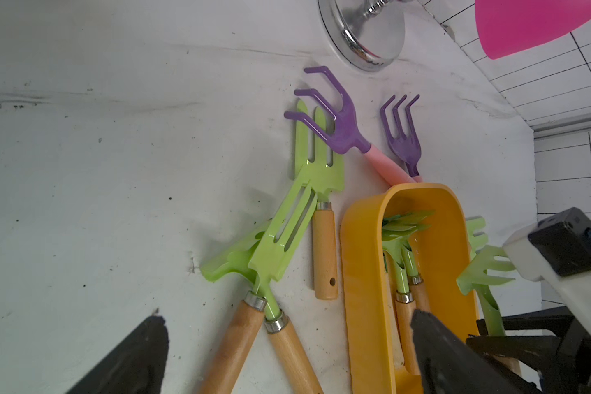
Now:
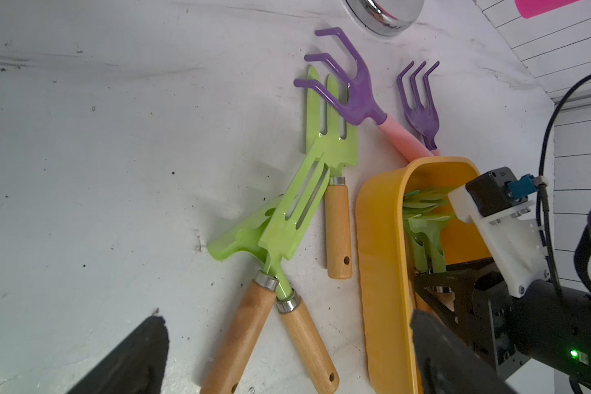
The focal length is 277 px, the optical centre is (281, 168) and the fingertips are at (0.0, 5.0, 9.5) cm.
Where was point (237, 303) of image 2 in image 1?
[227, 323]
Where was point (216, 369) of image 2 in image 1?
[206, 388]
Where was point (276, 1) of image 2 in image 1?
[269, 42]
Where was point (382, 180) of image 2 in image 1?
[364, 205]
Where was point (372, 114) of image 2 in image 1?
[357, 144]
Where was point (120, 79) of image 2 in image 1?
[125, 113]
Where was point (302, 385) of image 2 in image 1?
out of view
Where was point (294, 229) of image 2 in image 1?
[283, 251]
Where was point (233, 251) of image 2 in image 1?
[224, 273]
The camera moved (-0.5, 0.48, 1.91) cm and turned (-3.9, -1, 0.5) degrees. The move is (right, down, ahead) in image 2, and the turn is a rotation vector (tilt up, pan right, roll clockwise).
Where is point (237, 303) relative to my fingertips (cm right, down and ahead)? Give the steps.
In image 1: (227, 323)
Lens distortion: small
Without the rotation = (227, 323) rotated by (3.9, 1, -0.5) degrees = (235, 299)
Disparity in y = 299 - 303 = -4 px, too small to triangulate
Depth ≈ 22.1 cm
Right of the camera ≈ -3.5 cm
Down from the camera ≈ 10.1 cm
From the fingertips = (right, down, depth) - fingertips = (-3.5, 10.1, 22.1) - (0.0, 5.0, 9.5) = (-3.5, 5.1, 12.6) cm
Would the fingertips close on that exact spot? no
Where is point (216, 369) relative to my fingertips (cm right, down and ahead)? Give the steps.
In image 1: (206, 388)
Lens distortion: small, but non-square pixels can throw off triangulation
Depth ≈ 19.4 cm
Right of the camera ≈ -4.5 cm
Down from the camera ≈ 13.3 cm
From the fingertips = (right, down, depth) - fingertips = (-4.5, 13.3, 19.4) - (0.0, 5.0, 9.5) = (-4.5, 8.3, 9.9) cm
Would the fingertips close on that exact spot? no
